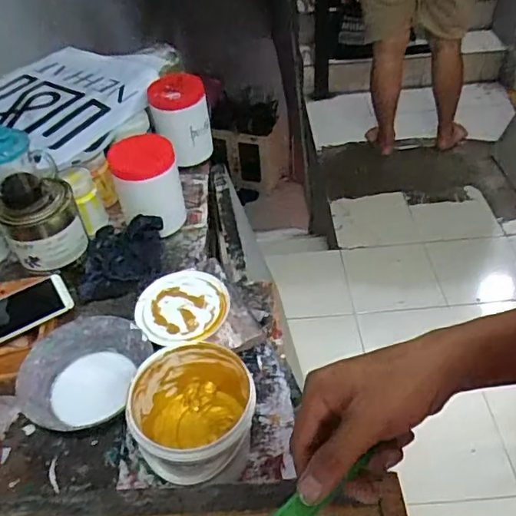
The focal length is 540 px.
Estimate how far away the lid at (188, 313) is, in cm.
75.7
